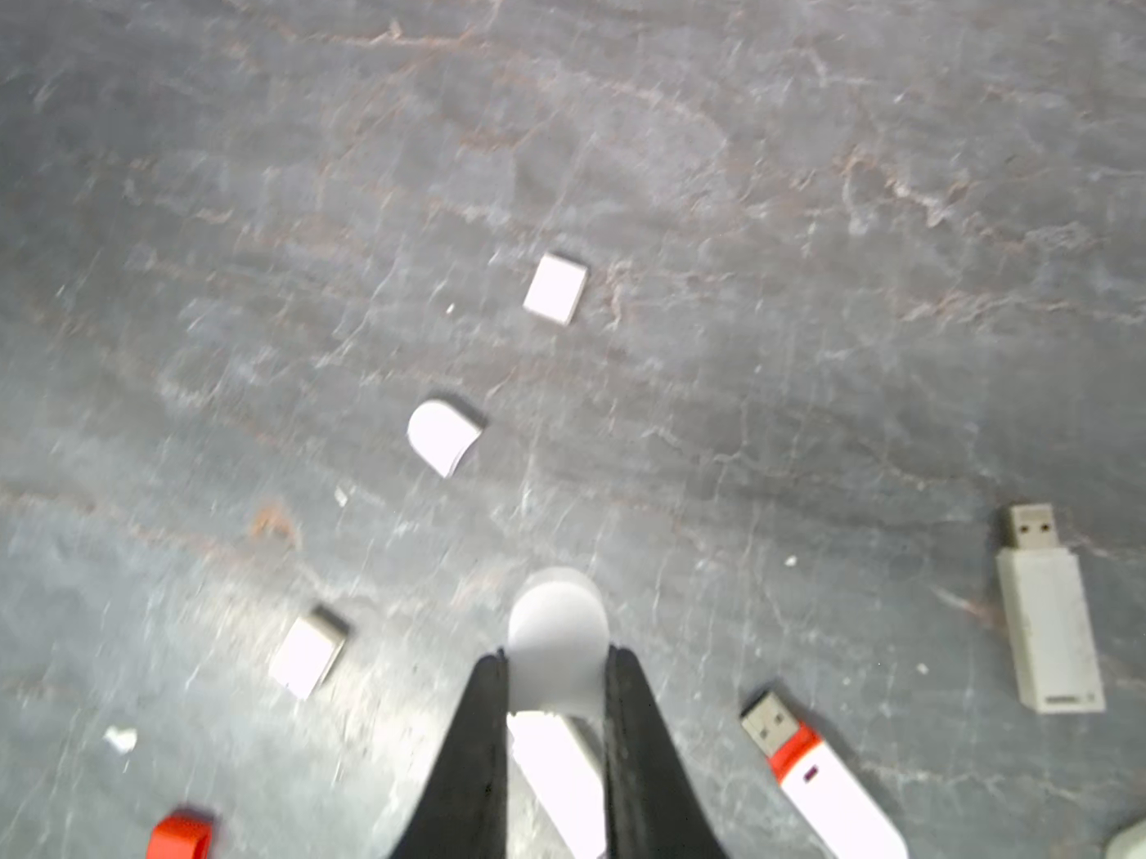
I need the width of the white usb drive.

Just about 1.7 centimeters.

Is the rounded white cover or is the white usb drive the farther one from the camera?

The rounded white cover is further.

